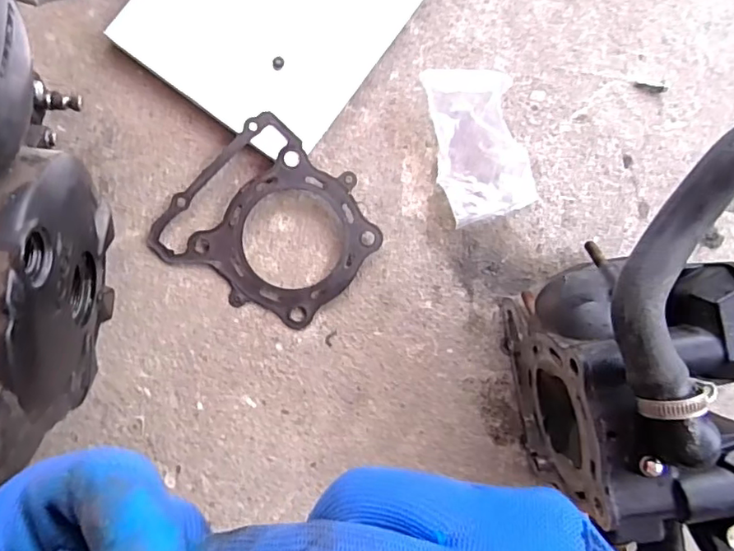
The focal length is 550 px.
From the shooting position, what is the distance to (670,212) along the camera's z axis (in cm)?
29.6

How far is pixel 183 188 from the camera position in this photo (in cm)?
40.4

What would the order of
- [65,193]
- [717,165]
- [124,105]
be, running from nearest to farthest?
[65,193] → [717,165] → [124,105]

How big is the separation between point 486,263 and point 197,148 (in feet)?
0.817

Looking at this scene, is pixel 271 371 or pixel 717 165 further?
pixel 271 371

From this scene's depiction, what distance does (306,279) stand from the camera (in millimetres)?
426

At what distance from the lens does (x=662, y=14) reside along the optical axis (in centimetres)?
47.1

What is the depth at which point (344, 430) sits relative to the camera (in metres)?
0.432

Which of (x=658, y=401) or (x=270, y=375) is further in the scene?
(x=270, y=375)

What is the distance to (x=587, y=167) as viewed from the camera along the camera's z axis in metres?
0.466

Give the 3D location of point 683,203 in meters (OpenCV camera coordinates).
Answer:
(0.164, -0.038, 0.291)

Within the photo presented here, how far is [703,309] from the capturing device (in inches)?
12.69

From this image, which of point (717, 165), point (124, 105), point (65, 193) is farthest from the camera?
point (124, 105)

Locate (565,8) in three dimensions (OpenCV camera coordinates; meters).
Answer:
(0.168, -0.226, 0.457)

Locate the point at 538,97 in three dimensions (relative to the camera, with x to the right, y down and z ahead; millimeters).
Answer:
(144, -150, 457)

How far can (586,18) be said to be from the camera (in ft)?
1.510

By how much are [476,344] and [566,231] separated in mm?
121

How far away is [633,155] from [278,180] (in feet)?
0.991

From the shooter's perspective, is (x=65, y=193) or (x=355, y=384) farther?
(x=355, y=384)

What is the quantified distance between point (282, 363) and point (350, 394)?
59mm

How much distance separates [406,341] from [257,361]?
0.391 ft

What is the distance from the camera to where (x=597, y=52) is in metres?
0.464

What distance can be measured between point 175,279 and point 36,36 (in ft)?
0.672
